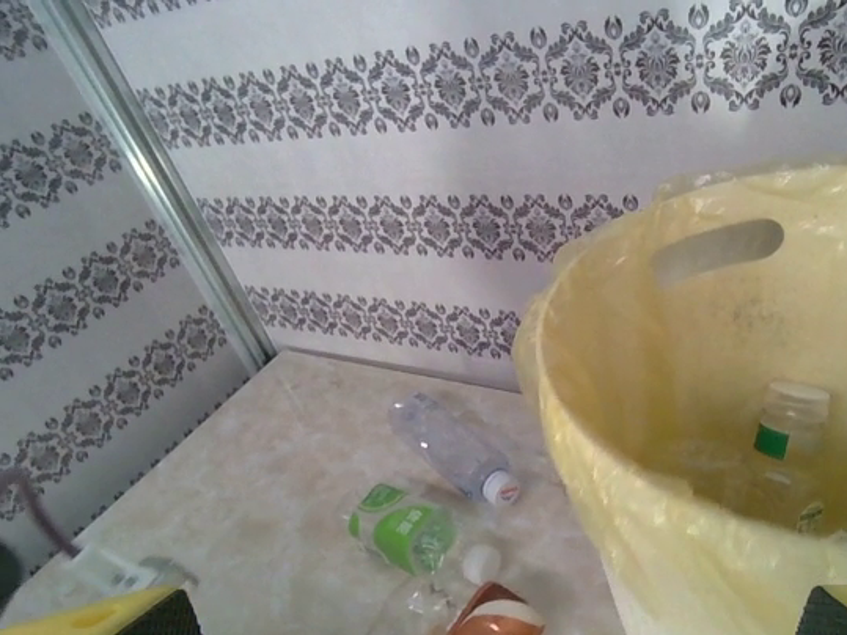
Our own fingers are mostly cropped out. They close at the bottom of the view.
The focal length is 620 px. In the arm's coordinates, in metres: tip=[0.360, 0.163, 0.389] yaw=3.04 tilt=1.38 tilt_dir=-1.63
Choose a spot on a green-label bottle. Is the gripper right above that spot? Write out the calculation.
Green-label bottle: at (780, 448)
Spot straight below the gripper: below the image
Offset right in the image ≈ 0.142 m
Offset up in the image ≈ 0.251 m
Image right, in the arm's axes = (cos(yaw), sin(yaw)) = (cos(3.04), sin(3.04)) = (-0.995, 0.101)
Image up, in the arm's axes = (-sin(yaw), cos(yaw)) = (-0.101, -0.995)
Move = offset right × image right + offset up × image up = 0.142 × (-0.995, 0.101) + 0.251 × (-0.101, -0.995) = (-0.167, -0.235) m
Goal = tip + move = (0.360, 0.163) + (-0.167, -0.235) = (0.193, -0.072) m
Distance to move = √((-0.167)² + (-0.235)²) = 0.288 m
Lined up (within 0.02 m)? 0.288 ≥ 0.02, so no
